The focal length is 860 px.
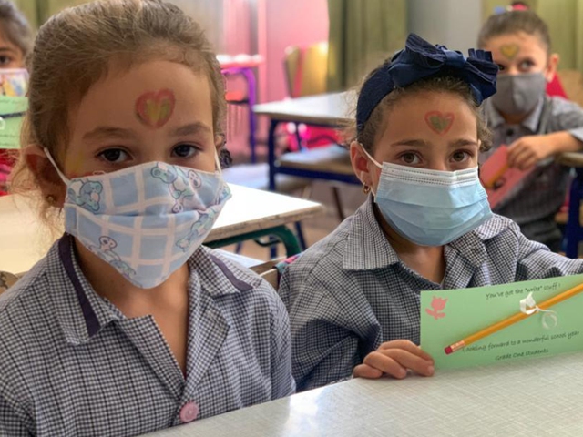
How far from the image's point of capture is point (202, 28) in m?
1.35

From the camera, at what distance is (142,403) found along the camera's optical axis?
47.0 inches

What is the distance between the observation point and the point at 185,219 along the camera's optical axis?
3.99ft

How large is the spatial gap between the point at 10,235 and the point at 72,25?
108 cm

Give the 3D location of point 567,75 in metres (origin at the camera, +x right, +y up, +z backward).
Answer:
(1.40, 0.72, -4.39)

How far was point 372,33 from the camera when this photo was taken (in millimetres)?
5558

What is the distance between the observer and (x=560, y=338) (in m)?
1.32

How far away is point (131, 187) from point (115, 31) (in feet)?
0.78

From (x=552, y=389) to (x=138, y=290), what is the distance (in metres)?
0.60

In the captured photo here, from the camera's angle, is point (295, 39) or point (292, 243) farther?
point (295, 39)

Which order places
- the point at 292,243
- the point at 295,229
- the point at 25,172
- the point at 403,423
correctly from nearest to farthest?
the point at 403,423, the point at 25,172, the point at 292,243, the point at 295,229

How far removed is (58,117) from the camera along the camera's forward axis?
125 cm

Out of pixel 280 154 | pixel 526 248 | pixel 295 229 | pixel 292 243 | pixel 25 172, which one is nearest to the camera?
pixel 25 172

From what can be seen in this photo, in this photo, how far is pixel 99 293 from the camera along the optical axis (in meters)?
1.26

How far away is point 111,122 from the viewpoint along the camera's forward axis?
3.92 ft

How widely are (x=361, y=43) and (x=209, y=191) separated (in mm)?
4509

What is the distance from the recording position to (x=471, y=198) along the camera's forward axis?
5.53 feet

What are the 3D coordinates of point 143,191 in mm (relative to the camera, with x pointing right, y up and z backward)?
(-203, 37, -1182)

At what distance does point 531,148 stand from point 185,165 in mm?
2106

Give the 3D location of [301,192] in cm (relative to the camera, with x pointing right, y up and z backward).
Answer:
(6, 14, -464)

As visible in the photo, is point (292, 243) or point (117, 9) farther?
point (292, 243)

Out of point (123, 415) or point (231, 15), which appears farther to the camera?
point (231, 15)

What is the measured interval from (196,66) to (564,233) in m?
2.54
